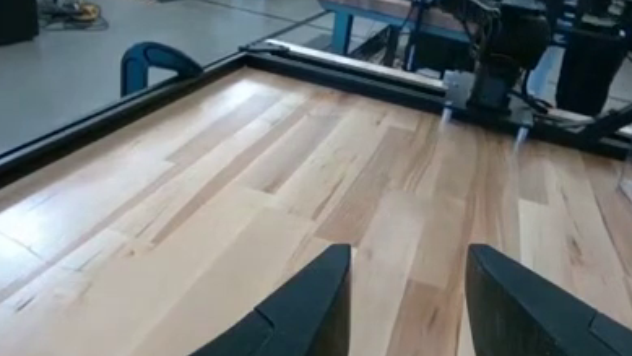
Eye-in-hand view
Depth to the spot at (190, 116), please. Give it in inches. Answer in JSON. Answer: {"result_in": 24.4}
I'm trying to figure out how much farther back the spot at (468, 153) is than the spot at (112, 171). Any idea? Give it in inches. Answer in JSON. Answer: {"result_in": 6.0}
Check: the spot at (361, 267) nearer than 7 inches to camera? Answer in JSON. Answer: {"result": false}
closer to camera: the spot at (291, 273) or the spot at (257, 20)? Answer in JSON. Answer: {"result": "spot at (291, 273)"}
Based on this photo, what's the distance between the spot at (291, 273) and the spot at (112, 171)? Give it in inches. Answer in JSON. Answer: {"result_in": 8.0}
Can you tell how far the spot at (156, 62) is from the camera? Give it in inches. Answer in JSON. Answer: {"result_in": 26.7}
